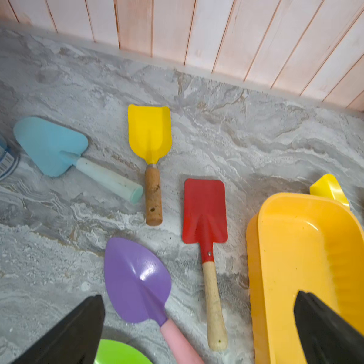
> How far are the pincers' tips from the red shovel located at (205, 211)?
About 21.2 cm
